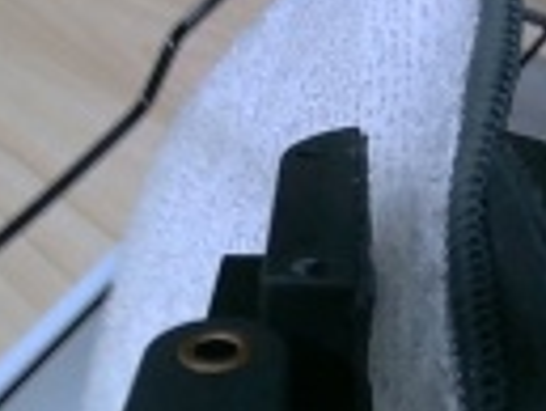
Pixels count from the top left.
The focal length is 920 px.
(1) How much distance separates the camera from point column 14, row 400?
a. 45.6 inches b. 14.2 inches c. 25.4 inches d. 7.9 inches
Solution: d
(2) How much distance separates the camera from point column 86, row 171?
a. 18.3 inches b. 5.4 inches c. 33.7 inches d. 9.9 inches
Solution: d
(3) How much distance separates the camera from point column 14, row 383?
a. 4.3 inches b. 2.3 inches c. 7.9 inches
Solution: c
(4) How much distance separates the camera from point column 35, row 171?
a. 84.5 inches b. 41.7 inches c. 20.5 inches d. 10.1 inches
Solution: d
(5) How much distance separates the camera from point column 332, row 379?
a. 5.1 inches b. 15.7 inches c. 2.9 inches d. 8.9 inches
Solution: c
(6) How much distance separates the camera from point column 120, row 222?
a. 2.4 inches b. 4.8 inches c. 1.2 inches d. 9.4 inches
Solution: d
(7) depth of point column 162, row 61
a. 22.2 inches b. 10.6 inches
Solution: b
